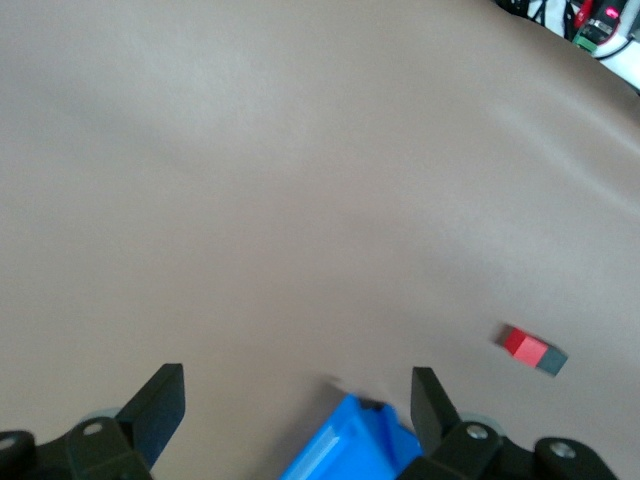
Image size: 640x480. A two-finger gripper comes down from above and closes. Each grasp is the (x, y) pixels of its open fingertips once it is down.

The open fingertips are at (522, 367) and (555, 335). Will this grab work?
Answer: Yes

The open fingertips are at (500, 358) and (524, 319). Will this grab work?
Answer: Yes

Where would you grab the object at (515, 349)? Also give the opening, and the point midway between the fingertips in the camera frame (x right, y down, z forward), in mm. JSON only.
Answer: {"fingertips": [[522, 364], [544, 331]], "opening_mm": 56, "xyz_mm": [292, 145, 535]}

